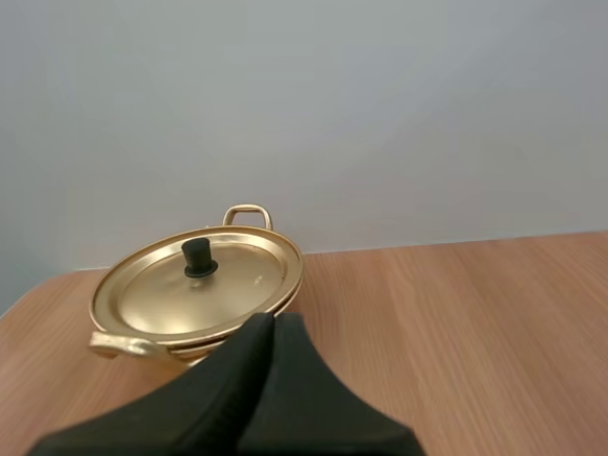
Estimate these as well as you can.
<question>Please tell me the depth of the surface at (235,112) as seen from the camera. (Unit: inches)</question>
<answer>16.7 inches</answer>
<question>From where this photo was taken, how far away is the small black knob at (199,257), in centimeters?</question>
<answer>32.7 centimeters</answer>
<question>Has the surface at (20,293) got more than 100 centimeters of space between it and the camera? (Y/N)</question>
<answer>N</answer>
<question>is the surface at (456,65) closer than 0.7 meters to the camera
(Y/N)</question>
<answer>Y</answer>
